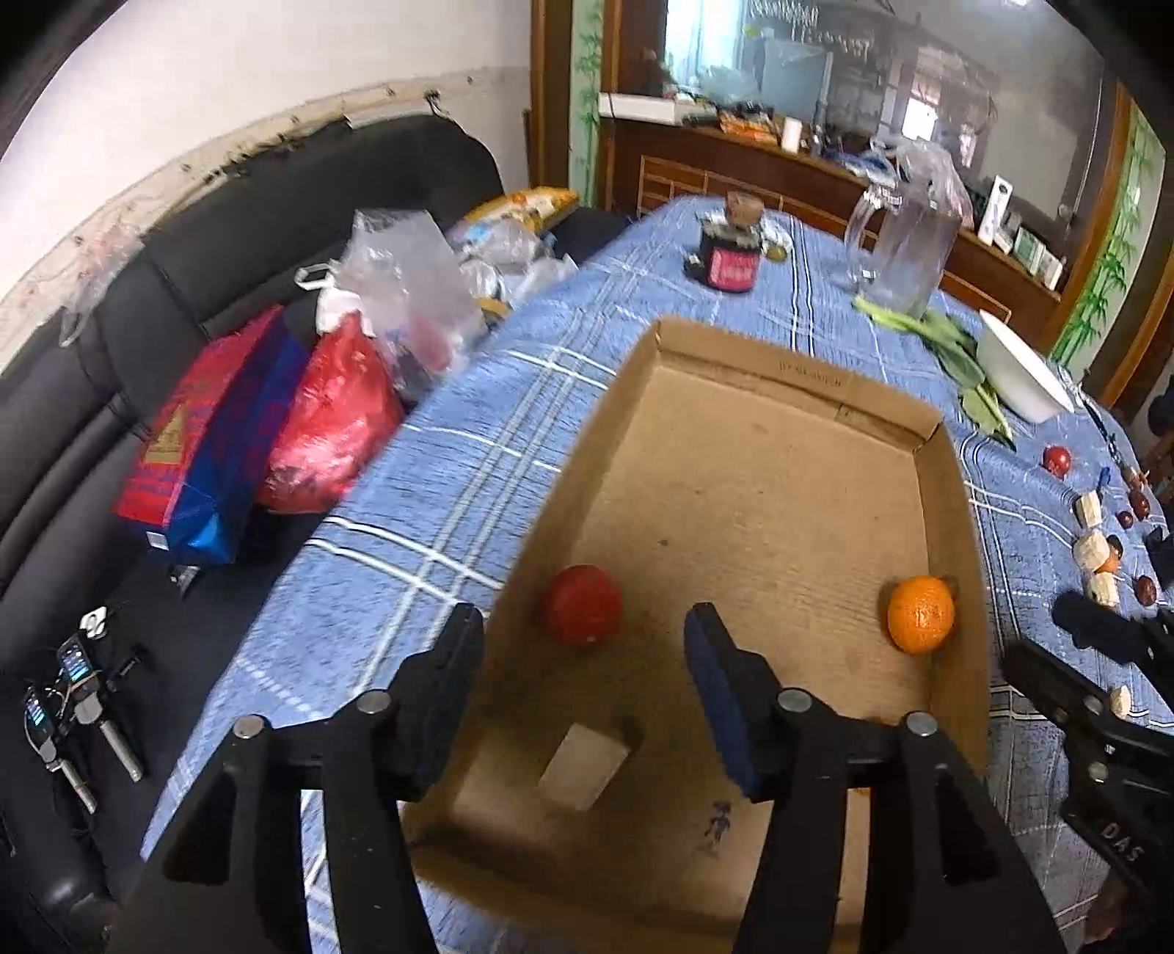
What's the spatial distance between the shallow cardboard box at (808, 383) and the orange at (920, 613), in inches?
Around 6.1 inches.

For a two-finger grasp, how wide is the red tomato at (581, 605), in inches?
Approximately 1.2 inches.

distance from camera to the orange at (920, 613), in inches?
The camera is 6.2 inches from the orange at (920, 613).

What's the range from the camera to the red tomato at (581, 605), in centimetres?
Maybe 16.1 centimetres.

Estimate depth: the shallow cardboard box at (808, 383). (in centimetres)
Roughly 25.3 centimetres.

